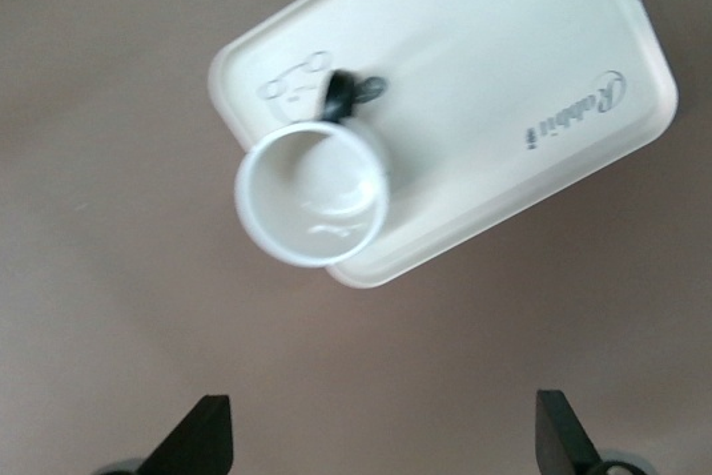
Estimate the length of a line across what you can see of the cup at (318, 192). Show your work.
Real size ≈ 9.9 cm
Edges: (238, 211), (386, 176)
Apparent size = sqrt((386 - 238)^2 + (211 - 176)^2) = 152 px
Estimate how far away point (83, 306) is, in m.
0.45
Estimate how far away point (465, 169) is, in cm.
41.0
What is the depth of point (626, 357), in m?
0.46
